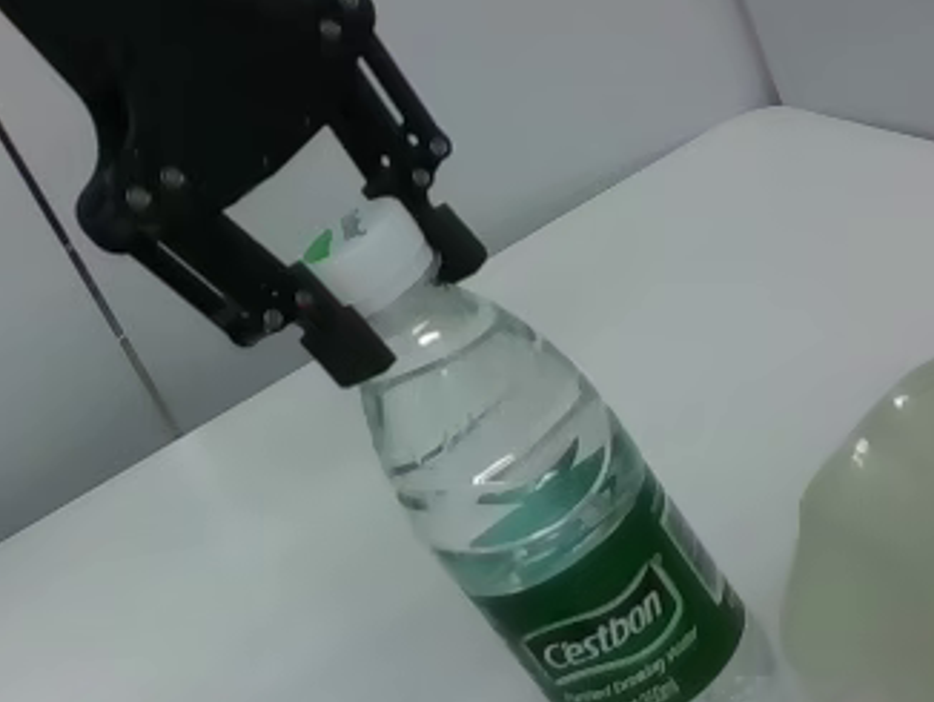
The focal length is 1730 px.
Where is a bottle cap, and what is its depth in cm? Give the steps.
Pixel: (373, 259)
Edges: (331, 287), (417, 226)
Span in the image = sqrt((417 - 331)**2 + (287 - 226)**2) = 105 px
Real span ~ 2.5 cm
Distance = focal length * real span / span in the image = 1730 * 2.5 / 105 = 41.2 cm
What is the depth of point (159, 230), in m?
0.38
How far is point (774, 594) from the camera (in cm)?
55.2
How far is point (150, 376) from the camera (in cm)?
89.1
